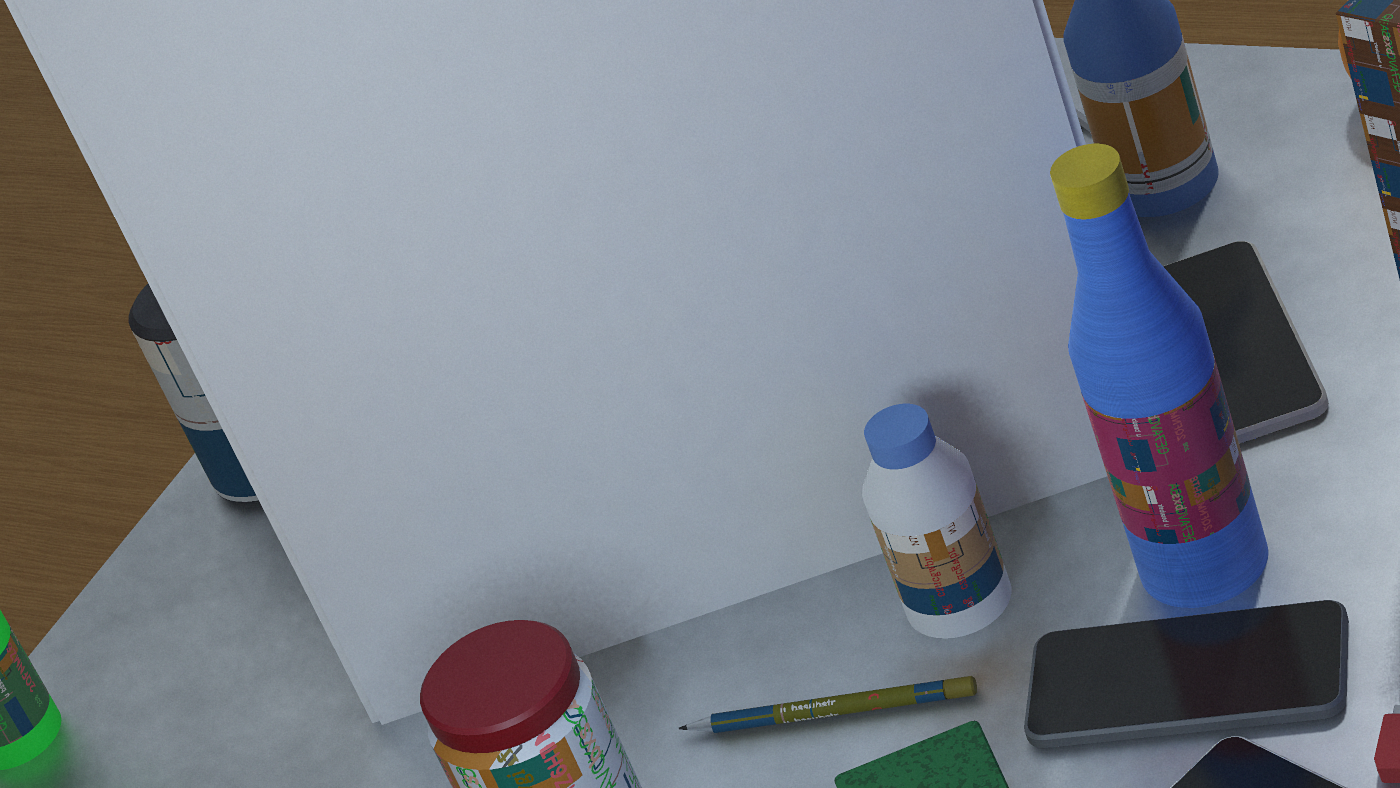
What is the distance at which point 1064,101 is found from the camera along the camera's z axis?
1.581 m

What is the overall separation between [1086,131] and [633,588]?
1.327ft

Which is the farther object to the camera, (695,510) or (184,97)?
(695,510)

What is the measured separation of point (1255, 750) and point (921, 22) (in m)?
0.344

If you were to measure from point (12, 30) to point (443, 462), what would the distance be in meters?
2.609

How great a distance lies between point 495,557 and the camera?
1678 mm

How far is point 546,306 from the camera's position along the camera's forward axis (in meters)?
1.600

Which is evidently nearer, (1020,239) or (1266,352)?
(1020,239)

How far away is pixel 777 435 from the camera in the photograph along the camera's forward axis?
5.448ft

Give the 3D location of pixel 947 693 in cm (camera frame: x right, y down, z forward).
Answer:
(11.2, 13.5, 161.3)

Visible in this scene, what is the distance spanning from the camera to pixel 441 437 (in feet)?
5.358

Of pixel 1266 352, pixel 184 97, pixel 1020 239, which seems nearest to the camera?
pixel 184 97

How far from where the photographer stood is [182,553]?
74.18 inches

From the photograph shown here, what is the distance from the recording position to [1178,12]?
11.203 feet

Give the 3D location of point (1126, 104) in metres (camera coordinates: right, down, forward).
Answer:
(0.216, -0.147, 1.805)

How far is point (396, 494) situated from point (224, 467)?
257 millimetres

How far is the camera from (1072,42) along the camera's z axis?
1.803 meters
